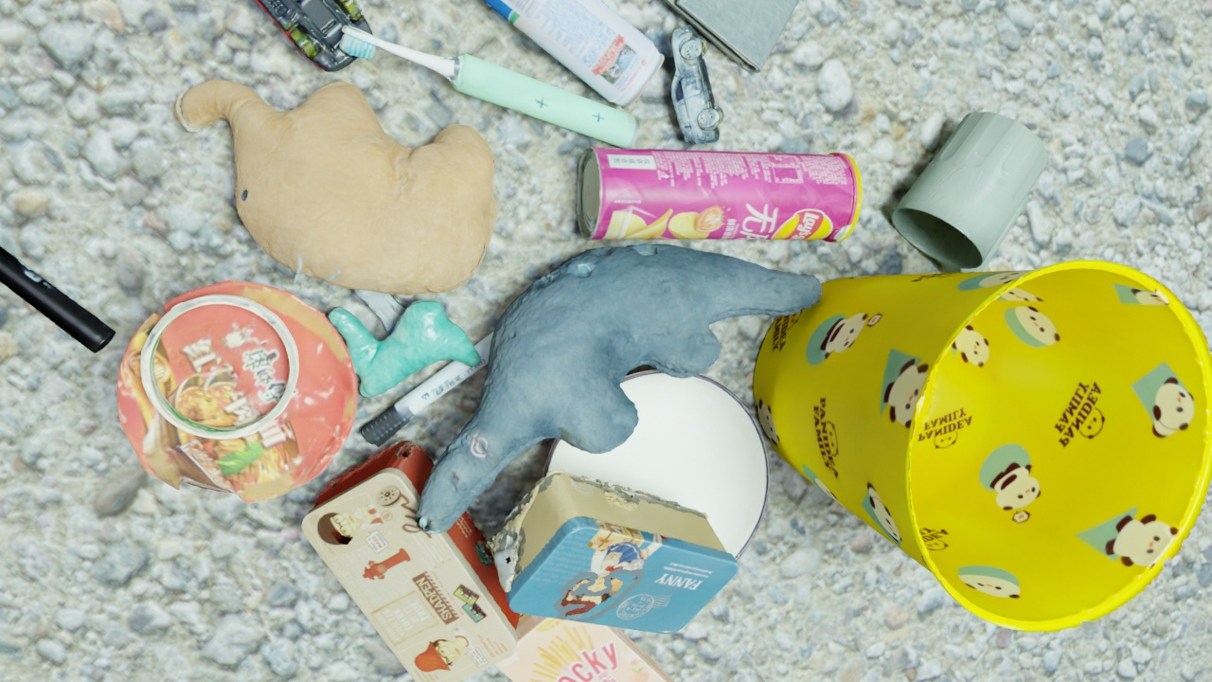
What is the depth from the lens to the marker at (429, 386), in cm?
66.0
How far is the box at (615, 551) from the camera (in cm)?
61.8
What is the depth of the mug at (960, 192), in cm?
73.6
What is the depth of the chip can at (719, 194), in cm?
67.0
